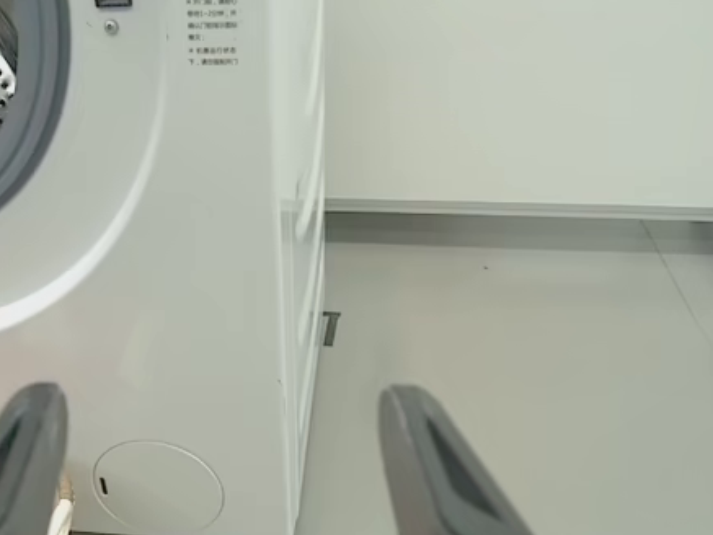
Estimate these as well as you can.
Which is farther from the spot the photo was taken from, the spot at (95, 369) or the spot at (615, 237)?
The spot at (615, 237)
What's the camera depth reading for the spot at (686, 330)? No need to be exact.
103 centimeters
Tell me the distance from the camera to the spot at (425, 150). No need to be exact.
114 centimeters
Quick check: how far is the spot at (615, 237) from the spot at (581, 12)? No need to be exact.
35 centimeters
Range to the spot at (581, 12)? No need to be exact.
103 centimeters
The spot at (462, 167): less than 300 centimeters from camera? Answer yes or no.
Yes
